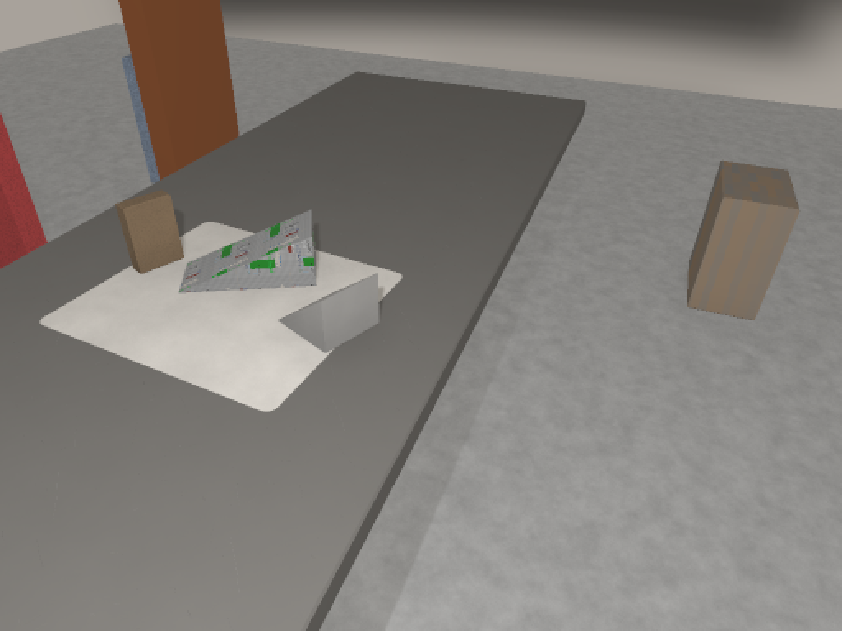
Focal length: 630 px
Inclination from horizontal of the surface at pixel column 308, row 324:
90°
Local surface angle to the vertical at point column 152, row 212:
0°
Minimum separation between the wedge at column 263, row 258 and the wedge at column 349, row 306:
2.4 cm
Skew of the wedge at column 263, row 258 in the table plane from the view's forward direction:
81°
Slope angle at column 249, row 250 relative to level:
23°
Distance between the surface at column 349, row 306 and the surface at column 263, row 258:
13.5 cm
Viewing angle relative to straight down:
55°
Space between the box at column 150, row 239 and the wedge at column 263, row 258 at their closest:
1.2 cm
